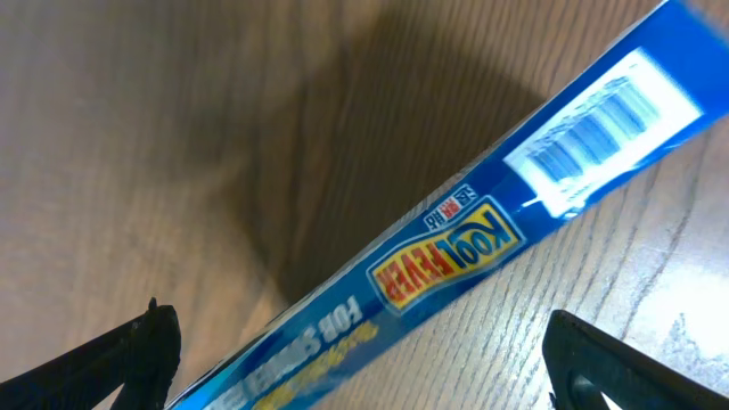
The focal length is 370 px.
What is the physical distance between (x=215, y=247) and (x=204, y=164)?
0.047m

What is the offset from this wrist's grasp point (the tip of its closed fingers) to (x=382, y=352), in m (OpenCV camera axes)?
(0.005, 0.002, -0.004)

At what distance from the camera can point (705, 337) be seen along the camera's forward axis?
0.553ft

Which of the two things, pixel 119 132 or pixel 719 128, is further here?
pixel 119 132

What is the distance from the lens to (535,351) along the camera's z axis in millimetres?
183

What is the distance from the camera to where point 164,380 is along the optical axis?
0.089 m

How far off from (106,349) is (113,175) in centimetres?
18.3

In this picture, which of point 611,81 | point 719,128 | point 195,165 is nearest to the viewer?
point 611,81

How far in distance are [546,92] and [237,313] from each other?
199 millimetres

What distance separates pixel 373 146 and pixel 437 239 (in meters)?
0.110

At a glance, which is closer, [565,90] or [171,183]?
[565,90]

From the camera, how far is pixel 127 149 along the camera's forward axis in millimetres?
214

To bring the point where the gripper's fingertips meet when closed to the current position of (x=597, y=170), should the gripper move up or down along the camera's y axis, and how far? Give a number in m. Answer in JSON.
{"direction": "up", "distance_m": 0.042}

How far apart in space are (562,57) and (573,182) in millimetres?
119

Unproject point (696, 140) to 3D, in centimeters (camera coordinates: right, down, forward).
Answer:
(14.8, -2.8, 16.1)

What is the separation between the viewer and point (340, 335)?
0.299 ft

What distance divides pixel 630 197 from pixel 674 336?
0.226ft

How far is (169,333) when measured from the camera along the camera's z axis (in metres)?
0.091

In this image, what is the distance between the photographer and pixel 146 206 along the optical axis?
0.216 metres

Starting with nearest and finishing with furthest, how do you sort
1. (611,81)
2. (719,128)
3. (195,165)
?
(611,81) < (719,128) < (195,165)

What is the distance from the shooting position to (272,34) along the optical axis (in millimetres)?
192

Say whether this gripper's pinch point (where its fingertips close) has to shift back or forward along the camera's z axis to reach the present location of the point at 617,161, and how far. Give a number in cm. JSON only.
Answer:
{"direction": "back", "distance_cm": 1.9}

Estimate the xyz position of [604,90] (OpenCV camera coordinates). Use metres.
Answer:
(0.050, -0.023, 0.076)

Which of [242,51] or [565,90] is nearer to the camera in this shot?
[565,90]

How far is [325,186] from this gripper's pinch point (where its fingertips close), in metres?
0.111

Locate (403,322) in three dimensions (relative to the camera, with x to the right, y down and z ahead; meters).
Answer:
(0.010, 0.028, 0.088)

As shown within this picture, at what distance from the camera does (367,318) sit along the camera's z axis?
8.9 cm
